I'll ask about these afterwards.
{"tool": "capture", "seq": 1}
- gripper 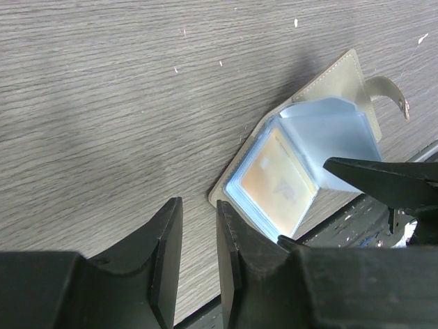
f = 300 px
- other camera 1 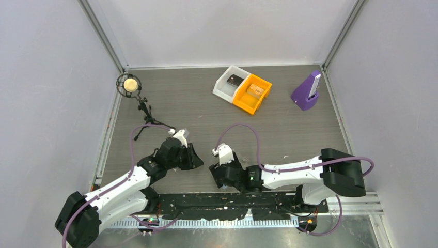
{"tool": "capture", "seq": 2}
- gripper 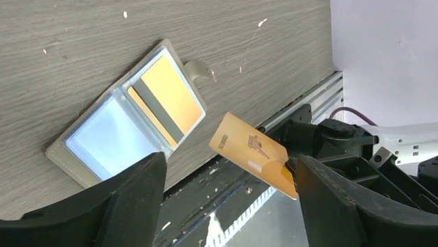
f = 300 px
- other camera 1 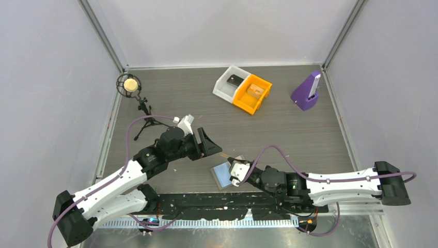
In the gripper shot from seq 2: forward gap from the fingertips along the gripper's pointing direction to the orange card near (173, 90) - 146 mm
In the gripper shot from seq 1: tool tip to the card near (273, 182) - 103 mm
